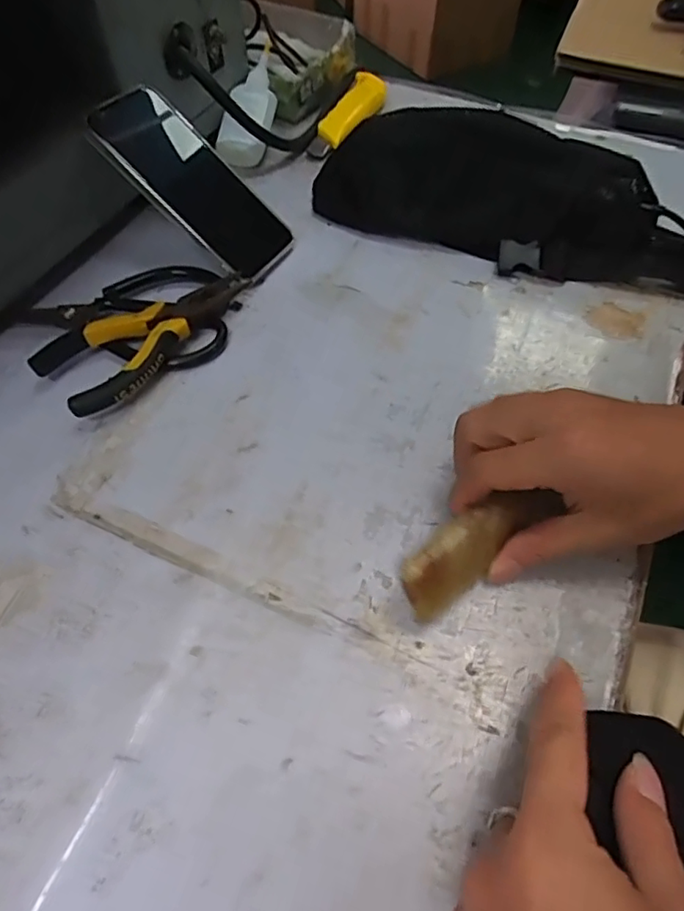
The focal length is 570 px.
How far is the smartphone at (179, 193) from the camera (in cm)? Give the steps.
Opposite edges: (107, 101), (275, 267)
True span across the view ≈ 18.5 cm
Apparent span = √((275 - 107)² + (267 - 101)²) = 236 px
Distance from the camera = focal length · true span / apparent span = 570 · 18.5 / 236 = 44.7 cm
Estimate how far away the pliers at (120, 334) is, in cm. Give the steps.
Opposite edges: (75, 417), (231, 276)
True span across the view ≈ 14.8 cm
Apparent span = √((231 - 75)² + (417 - 276)²) = 210 px
Distance from the camera = focal length · true span / apparent span = 570 · 14.8 / 210 = 40.2 cm
